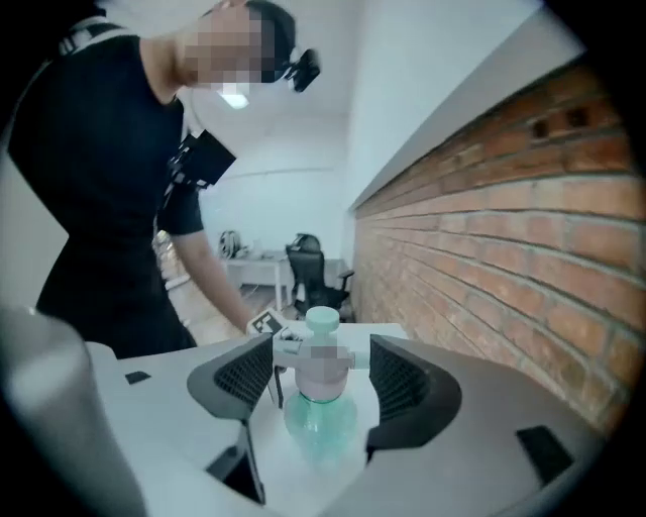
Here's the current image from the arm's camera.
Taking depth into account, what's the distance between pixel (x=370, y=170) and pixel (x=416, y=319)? about 77.7 centimeters
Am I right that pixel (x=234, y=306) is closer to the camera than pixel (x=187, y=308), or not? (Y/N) Y
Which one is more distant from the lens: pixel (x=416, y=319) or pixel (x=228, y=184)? pixel (x=228, y=184)
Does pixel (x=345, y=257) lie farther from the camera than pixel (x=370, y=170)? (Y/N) Y
